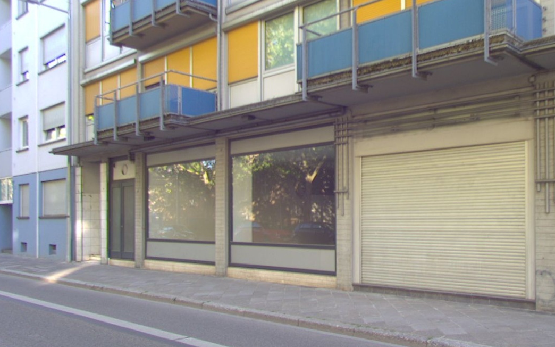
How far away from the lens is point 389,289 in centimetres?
957

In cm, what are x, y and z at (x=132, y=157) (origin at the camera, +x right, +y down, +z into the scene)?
(-442, -47, 1688)

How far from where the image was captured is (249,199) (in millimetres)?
13699

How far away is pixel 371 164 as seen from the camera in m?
10.1

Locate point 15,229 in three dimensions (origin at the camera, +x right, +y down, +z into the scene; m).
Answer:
(-11.20, 2.36, 23.85)

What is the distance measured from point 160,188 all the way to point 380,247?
874cm

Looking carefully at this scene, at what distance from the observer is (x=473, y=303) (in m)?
8.37

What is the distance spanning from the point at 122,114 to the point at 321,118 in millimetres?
5923

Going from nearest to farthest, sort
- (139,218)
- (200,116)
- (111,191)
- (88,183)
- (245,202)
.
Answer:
(200,116), (245,202), (139,218), (111,191), (88,183)

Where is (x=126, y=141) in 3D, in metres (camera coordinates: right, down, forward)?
(-3.99, -0.79, 14.64)

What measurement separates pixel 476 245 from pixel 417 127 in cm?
229

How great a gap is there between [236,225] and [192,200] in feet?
14.3

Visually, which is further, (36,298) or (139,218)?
(139,218)

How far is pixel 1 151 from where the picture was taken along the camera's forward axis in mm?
26254

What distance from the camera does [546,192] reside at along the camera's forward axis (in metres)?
7.59

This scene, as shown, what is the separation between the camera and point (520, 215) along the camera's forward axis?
7949 millimetres

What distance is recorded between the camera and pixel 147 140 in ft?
46.9

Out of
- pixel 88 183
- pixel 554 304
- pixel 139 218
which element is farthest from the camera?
pixel 88 183

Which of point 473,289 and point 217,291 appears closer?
point 473,289

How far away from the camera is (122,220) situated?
17.1 meters

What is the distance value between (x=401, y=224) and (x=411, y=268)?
81 cm

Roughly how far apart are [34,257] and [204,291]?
1371 centimetres
